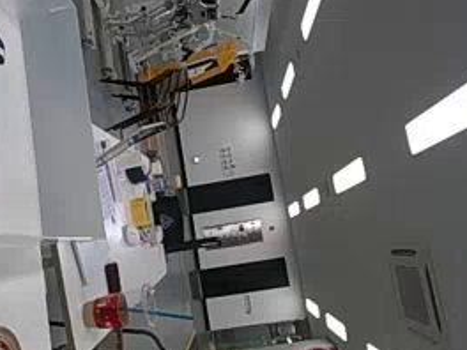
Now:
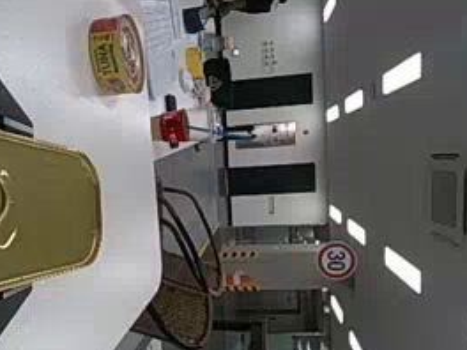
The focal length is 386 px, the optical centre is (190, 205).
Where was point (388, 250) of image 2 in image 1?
[371, 347]
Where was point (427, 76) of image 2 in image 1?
[371, 179]
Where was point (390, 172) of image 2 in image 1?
[356, 266]
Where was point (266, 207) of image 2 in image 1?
[242, 307]
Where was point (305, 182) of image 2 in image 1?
[277, 278]
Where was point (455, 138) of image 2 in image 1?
[409, 235]
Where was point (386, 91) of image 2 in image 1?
[338, 190]
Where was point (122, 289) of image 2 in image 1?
out of view
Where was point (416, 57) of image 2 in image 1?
[358, 161]
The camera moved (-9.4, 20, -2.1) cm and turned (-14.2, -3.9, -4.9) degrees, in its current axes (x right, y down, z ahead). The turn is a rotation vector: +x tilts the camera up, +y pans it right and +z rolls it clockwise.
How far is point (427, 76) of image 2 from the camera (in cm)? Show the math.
Same point in image 1: (371, 179)
Lens distortion: small
With the camera's turn undone = (371, 179) rotated by (14.2, 3.9, 4.9) degrees = (419, 95)
Disparity in y = 95 − 76 = 19 px
Pixels from centre = 95 − 205 = -110 px
Depth = (focal length × move down − pixels from centre × move ahead) / disparity = (386 × 20 − (-110) × (-2.1)) / 19 = (7720 − 231) / 19 = 7489 / 19 = 394.2 cm
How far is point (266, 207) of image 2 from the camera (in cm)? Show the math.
Same point in image 1: (242, 307)
Lens distortion: small
With the camera's turn undone = (242, 307) rotated by (14.2, 3.9, 4.9) degrees = (262, 215)
Disparity in y = 215 − 207 = 8 px, too small to triangulate
Depth ≈ 908.9 cm
